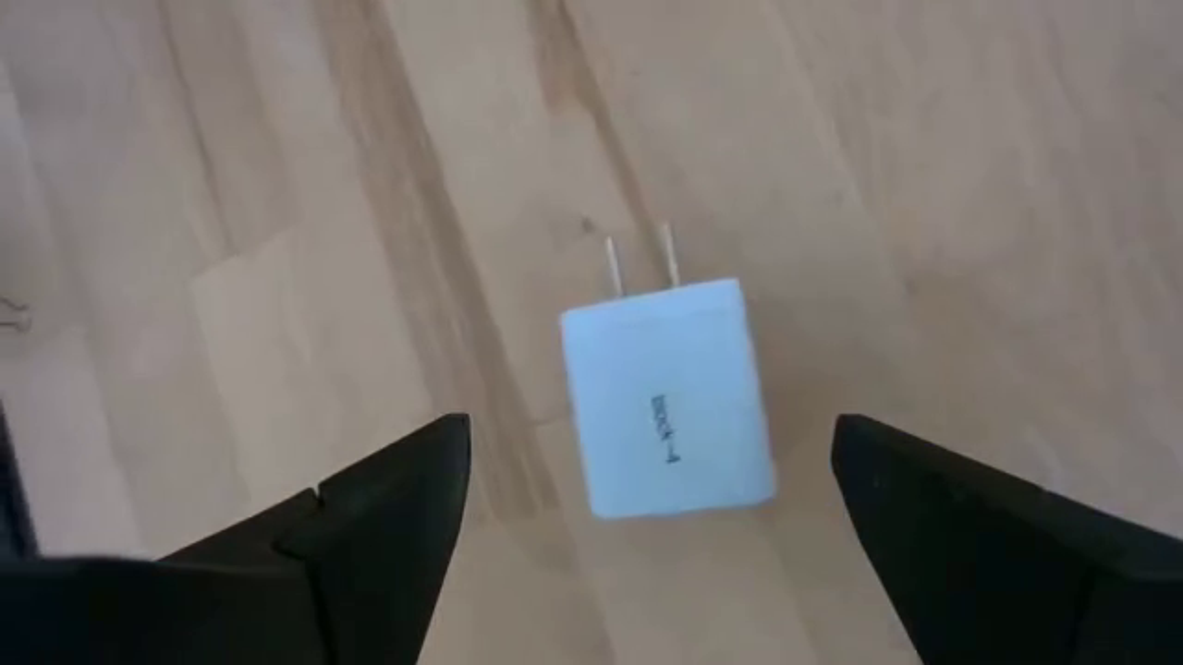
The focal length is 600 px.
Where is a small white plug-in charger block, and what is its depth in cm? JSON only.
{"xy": [662, 377], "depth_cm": 11.6}
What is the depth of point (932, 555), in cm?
7.9
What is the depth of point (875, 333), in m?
0.133
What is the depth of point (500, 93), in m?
0.157
